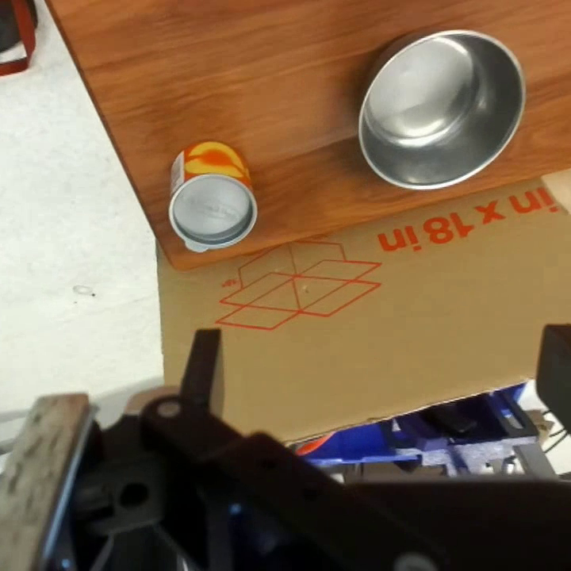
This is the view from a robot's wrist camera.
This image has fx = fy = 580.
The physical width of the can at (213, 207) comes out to 6.4cm.
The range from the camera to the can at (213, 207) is 43.8cm.
